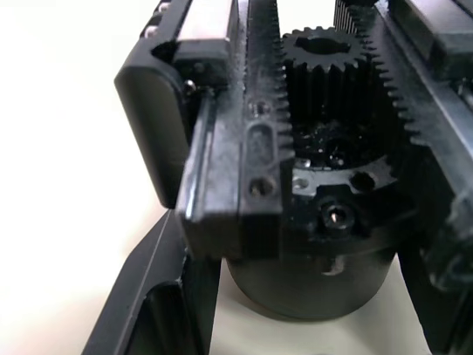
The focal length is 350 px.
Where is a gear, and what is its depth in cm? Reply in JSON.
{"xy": [326, 69], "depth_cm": 6.0}
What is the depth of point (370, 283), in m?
0.08
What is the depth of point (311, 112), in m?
0.07
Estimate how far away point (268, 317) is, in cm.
8.5
